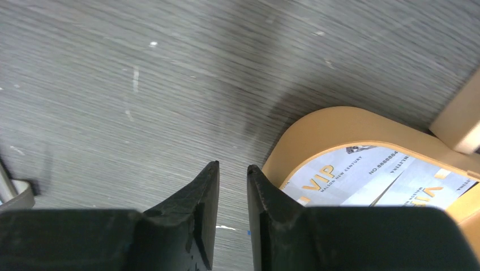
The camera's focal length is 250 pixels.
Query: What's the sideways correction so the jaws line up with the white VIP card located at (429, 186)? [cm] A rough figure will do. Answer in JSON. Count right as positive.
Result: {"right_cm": 14}
